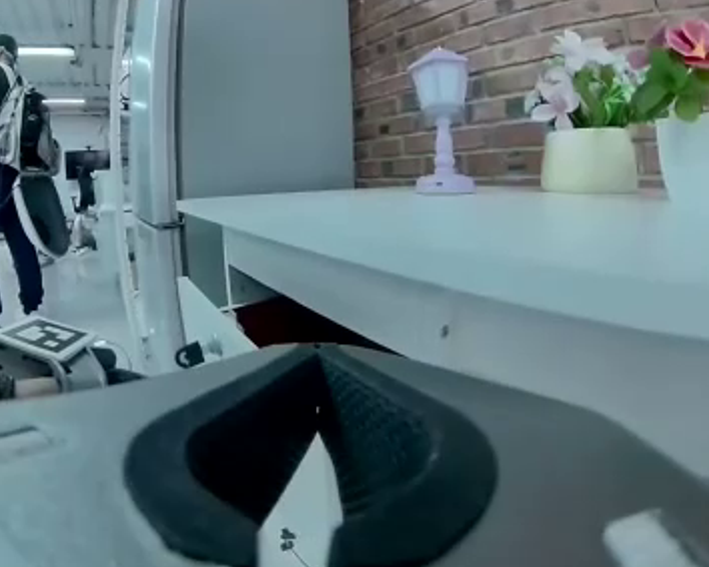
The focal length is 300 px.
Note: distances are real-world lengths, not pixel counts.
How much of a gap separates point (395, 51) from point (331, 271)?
744 mm

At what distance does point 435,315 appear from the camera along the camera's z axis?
0.18 meters

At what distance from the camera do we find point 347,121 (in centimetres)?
75.9

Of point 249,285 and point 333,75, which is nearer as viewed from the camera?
point 249,285

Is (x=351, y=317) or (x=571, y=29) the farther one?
(x=571, y=29)

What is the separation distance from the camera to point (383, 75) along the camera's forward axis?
70.8cm

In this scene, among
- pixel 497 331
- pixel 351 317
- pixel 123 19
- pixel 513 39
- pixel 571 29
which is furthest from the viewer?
pixel 123 19

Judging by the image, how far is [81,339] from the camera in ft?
0.62

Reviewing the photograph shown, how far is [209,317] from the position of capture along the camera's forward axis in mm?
302

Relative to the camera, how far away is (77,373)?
0.17 meters

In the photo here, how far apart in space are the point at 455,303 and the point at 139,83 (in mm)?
745

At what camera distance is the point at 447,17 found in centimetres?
54.7

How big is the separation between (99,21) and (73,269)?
2290mm

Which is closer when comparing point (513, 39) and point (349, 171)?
point (513, 39)

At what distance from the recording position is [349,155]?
792mm

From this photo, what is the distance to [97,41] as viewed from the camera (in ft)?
5.63

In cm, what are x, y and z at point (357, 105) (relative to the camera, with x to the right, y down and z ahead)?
(2.0, -51.3, 78.6)

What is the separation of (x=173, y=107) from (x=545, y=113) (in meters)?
0.61

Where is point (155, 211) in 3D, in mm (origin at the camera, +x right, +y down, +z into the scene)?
(-366, -116, 480)

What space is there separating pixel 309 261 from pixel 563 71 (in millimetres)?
362

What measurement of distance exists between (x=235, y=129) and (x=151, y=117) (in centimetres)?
17.4

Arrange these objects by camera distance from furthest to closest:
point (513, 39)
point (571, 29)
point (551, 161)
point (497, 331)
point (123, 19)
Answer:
1. point (123, 19)
2. point (513, 39)
3. point (571, 29)
4. point (551, 161)
5. point (497, 331)

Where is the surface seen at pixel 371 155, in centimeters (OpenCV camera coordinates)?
(5.4, -35.5, 80.7)
